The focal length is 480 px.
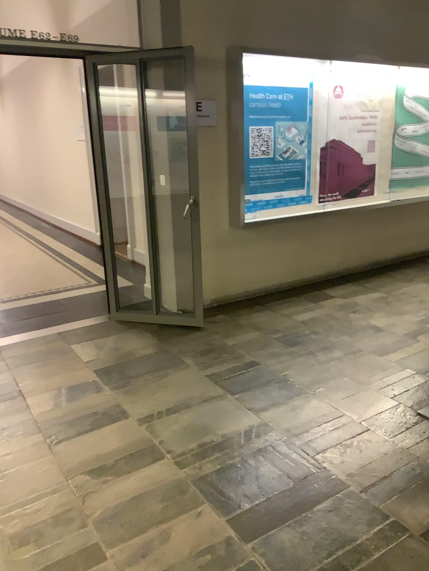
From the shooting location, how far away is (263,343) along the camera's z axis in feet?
11.9

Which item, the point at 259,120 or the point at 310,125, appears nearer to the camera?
the point at 259,120

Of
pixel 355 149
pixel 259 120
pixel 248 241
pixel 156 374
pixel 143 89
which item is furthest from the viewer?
pixel 355 149

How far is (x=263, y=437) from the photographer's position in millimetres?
2463

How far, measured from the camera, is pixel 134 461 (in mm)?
2297

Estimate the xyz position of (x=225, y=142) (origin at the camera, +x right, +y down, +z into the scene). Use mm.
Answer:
(105, -1188, 4137)

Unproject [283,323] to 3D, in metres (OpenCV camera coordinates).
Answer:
(0.59, 0.37, 4.00)

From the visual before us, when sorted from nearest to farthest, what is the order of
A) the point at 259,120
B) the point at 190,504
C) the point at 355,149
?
the point at 190,504
the point at 259,120
the point at 355,149

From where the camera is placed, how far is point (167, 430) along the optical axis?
8.33 ft

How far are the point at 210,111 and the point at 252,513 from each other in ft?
10.4

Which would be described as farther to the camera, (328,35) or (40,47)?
(328,35)

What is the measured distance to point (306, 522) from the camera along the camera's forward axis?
1.92 meters

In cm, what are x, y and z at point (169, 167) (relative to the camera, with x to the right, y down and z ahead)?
(-35, -89, 378)

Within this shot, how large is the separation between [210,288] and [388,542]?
2.86 metres

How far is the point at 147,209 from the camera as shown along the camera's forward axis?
4.24m

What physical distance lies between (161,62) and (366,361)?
258cm

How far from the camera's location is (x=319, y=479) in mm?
2150

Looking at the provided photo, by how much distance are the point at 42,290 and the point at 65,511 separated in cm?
322

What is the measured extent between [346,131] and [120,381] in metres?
3.36

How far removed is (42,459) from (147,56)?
2778 millimetres

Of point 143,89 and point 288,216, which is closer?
point 143,89

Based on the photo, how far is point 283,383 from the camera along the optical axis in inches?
118

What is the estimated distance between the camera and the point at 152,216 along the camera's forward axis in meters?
4.27
